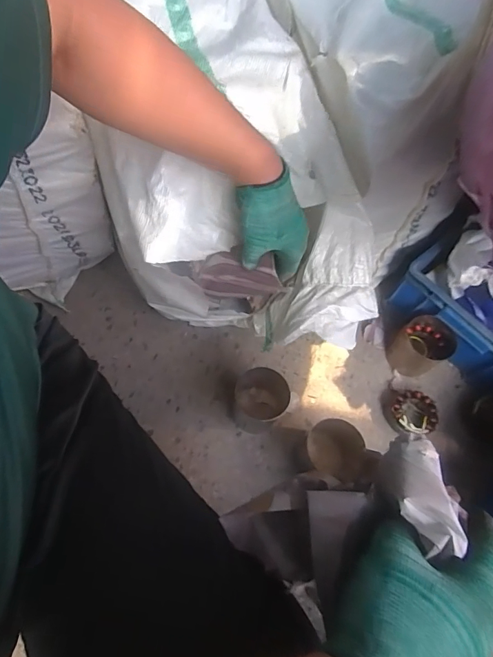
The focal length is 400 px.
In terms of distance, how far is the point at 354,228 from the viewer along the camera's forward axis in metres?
0.56

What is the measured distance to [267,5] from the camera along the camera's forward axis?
1.891ft

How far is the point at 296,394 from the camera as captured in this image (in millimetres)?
814

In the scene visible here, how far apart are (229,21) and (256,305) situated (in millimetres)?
425

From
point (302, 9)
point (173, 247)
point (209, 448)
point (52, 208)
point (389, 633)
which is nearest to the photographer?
point (389, 633)

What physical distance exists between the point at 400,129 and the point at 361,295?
0.21m

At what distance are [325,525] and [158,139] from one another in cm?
38.9

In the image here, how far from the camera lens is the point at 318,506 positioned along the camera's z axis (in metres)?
0.32

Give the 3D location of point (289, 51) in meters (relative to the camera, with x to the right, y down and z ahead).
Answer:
(0.055, -0.371, 0.551)

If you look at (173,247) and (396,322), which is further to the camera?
(396,322)

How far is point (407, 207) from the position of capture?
663 millimetres

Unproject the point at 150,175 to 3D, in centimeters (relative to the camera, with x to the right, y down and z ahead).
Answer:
(-12.2, -19.1, 49.7)

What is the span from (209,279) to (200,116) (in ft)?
0.78

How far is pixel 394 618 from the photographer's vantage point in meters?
0.24

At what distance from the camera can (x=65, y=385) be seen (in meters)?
0.36

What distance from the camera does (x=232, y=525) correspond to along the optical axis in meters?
0.36

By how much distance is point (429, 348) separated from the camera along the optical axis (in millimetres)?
828

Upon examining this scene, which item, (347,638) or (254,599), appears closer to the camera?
(347,638)

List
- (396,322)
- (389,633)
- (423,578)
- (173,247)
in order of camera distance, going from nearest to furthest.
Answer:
(389,633), (423,578), (173,247), (396,322)

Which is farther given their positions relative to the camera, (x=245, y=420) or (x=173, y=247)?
(x=245, y=420)

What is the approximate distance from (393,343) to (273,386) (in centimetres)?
25.0

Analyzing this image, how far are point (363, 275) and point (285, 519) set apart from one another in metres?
0.36

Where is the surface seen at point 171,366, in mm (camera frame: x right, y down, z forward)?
(-159, 80, 823)
